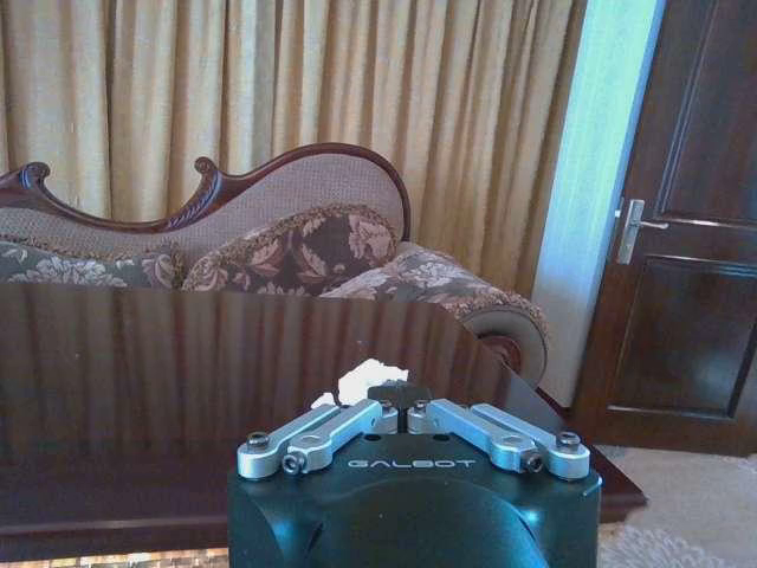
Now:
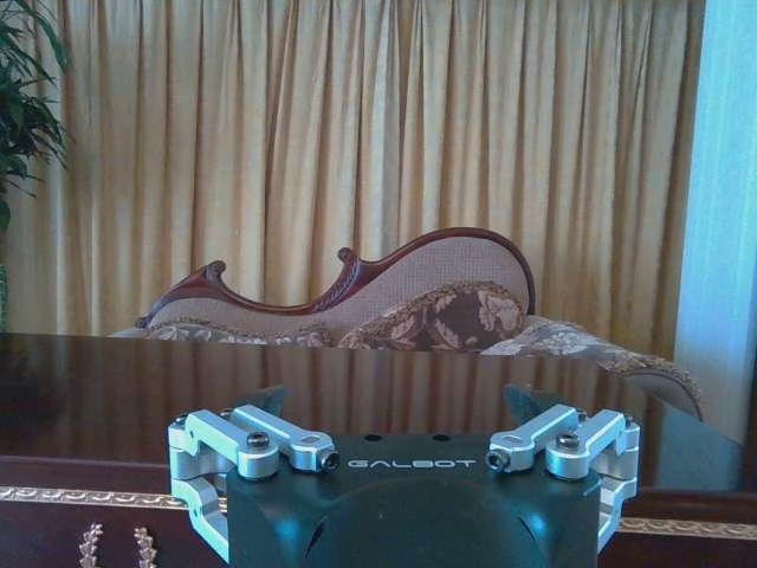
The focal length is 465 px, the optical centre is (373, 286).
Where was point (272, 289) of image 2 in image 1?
[122, 200]
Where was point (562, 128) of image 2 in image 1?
[453, 42]
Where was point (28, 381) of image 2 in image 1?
out of view
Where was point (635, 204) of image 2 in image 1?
[516, 132]
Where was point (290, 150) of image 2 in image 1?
[138, 29]
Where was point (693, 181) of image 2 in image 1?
[570, 114]
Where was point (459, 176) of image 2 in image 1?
[342, 85]
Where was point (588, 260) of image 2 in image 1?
[467, 187]
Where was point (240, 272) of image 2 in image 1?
[79, 178]
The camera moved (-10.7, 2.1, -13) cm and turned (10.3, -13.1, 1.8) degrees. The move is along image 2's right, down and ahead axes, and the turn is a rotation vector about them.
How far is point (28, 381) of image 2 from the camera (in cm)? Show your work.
Match in image 1: out of view, so can't triangulate
Depth by eye ≈ 58.1 cm
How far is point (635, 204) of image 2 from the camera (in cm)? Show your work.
Match in image 1: (516, 132)
Lens distortion: small
Corrected for the turn = (516, 132) rotated by (-10.3, 13.1, -1.8) degrees = (630, 204)
Shift in x = 630 - 635 = -5 px, too small to triangulate
Depth by eye ≈ 252.9 cm
